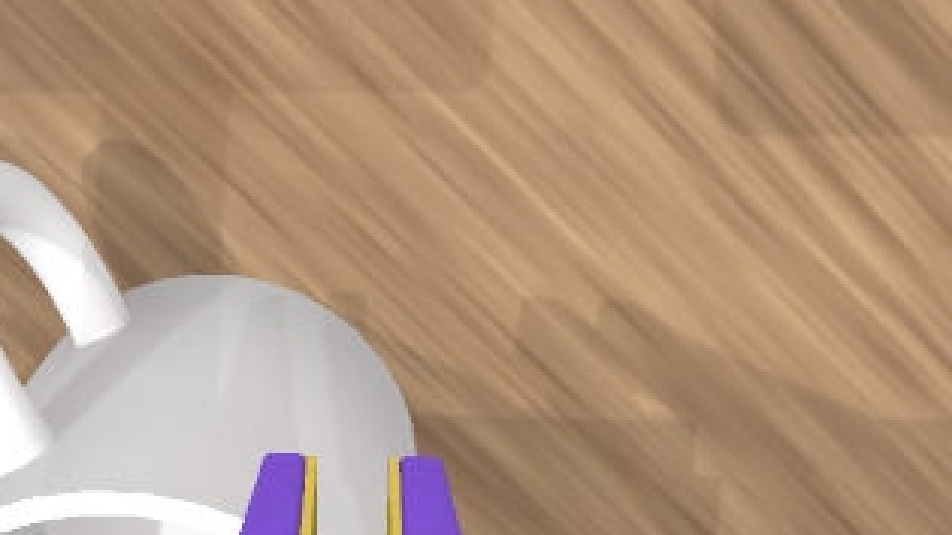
the mug separation from fingertips (centimeters) = 3.9
remaining stroke from fingertips to the surface at [143, 358] (centimeters) = 5.1
the surface at [143, 358] left or right of hand = left
